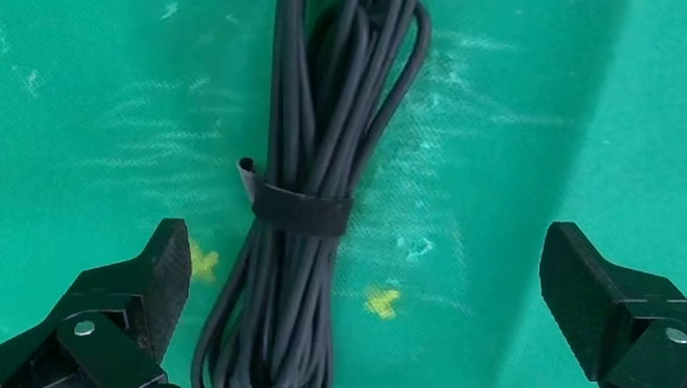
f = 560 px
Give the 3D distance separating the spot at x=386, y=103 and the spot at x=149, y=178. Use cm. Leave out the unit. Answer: 7.9
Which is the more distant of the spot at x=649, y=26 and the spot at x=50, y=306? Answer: spot at x=50, y=306
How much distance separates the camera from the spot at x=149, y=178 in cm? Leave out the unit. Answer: 17.8
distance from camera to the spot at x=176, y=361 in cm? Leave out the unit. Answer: 19.6
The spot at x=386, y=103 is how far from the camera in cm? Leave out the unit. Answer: 16.4
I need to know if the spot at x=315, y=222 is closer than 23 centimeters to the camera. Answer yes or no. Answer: yes
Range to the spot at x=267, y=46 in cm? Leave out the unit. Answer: 16.7
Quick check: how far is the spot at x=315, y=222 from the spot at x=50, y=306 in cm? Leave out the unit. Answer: 10.4
